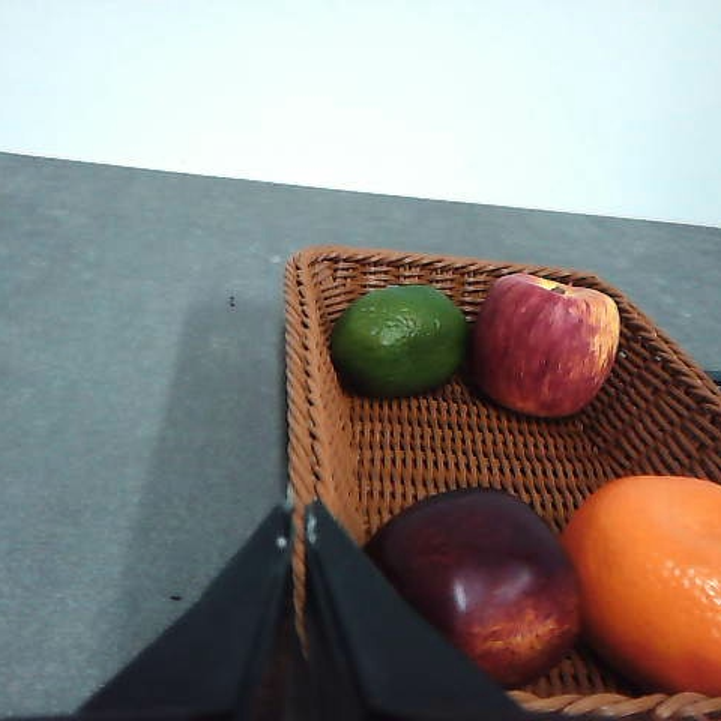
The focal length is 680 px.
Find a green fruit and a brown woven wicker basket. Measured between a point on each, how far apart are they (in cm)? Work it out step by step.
Green fruit: pixel (400, 337), depth ≈ 33.9 cm
Brown woven wicker basket: pixel (370, 457), depth ≈ 32.4 cm
Difference in the image plane ≈ 6.0 cm
Depth difference = 33.9 - 32.4 = 1.5 cm
Total distance = √(difference in the image plane² + depth difference²) = √(6.0² + 1.5²) = 6.2 cm
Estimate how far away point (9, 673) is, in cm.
22.3
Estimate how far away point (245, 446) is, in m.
0.338
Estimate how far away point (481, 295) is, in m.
0.415
